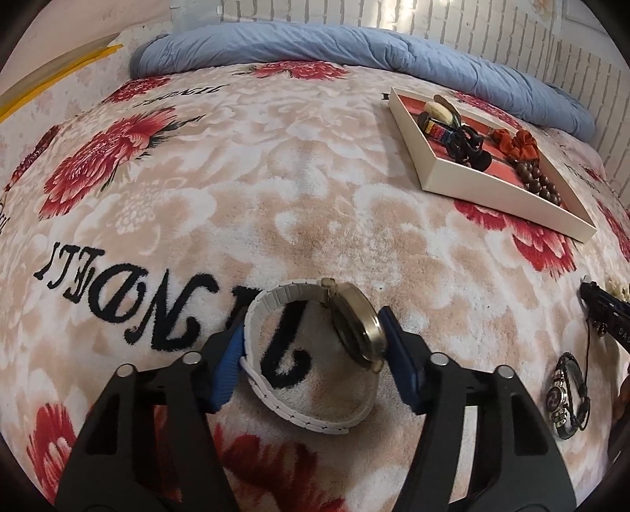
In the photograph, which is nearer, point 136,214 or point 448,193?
point 136,214

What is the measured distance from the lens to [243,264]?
0.453ft

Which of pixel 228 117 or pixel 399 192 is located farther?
pixel 228 117

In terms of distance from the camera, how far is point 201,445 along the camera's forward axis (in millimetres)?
39

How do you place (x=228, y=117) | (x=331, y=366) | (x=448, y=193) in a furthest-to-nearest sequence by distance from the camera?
(x=228, y=117) > (x=448, y=193) > (x=331, y=366)

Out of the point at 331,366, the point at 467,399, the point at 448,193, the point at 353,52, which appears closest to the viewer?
the point at 467,399

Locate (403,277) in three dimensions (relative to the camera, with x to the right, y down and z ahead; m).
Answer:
(0.054, 0.016, 0.141)

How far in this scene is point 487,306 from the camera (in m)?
0.131

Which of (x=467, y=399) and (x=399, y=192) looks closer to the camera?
(x=467, y=399)

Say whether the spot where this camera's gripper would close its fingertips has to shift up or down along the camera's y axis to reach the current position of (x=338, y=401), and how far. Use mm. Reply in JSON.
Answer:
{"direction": "down", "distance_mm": 35}

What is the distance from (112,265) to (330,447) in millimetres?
175

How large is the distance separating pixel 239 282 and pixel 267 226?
0.145ft

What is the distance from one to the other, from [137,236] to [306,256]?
12.8 centimetres

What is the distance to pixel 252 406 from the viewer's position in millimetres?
91

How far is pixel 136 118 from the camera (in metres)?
0.303

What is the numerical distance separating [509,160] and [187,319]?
0.447 m

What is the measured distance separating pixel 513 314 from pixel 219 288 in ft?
0.642

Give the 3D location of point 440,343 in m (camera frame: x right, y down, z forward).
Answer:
(0.069, 0.051, 0.116)

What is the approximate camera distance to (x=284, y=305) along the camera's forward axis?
0.126 metres

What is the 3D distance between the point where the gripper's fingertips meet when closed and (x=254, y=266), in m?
0.044

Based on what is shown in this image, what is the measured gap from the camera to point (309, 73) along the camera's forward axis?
0.458 m

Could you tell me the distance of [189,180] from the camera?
0.604ft

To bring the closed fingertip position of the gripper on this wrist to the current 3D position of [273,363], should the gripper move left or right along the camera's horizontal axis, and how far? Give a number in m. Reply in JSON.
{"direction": "left", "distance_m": 0.020}

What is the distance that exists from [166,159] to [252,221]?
0.473 ft

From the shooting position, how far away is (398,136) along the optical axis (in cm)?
26.0

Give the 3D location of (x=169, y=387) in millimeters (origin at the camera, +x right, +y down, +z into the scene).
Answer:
(-45, 42, 56)

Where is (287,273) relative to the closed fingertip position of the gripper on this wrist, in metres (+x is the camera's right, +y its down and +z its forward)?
(-0.015, -0.022, 0.007)
